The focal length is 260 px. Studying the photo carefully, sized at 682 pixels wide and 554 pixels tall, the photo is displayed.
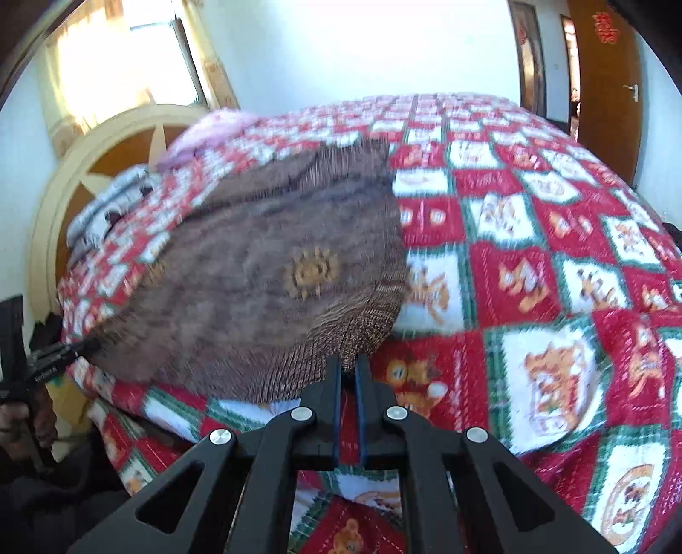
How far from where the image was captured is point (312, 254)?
0.25 meters

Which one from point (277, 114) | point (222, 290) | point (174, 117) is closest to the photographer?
point (222, 290)

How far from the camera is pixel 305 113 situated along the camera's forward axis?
109.1 cm

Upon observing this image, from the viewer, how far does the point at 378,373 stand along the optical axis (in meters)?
0.15

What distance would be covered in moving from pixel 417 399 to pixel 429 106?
3.138 feet

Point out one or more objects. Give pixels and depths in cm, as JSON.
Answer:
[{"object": "quilt", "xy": [532, 264], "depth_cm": 17.7}]

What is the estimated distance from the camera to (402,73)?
4.988 ft

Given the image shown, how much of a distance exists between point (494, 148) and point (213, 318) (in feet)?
1.64

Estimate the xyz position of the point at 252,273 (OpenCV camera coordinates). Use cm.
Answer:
(-9.3, -2.0, 25.4)

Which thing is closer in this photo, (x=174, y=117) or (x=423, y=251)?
(x=423, y=251)

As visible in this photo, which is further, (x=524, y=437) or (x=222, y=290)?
(x=222, y=290)

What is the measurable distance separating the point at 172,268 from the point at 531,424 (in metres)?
0.42

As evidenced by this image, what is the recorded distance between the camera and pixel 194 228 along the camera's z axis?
1.246 feet

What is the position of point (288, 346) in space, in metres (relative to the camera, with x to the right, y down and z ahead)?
(-0.039, 0.037, 0.179)

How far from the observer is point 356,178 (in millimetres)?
325

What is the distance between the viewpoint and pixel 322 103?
1.85m

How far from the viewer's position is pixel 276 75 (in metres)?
1.67

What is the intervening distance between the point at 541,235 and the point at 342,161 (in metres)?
0.31
